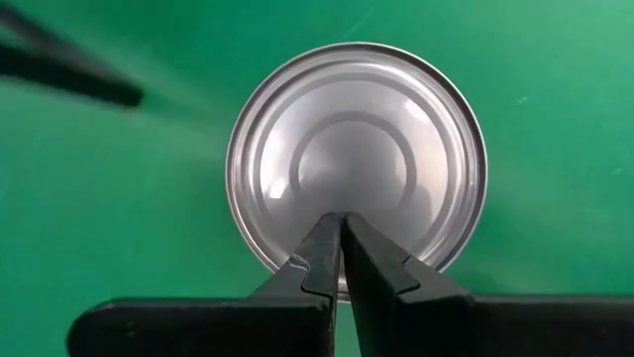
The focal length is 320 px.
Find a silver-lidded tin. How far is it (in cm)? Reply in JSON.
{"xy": [358, 140], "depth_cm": 12.6}
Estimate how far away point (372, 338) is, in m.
0.075
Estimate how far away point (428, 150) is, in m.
0.124
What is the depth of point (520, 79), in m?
0.123
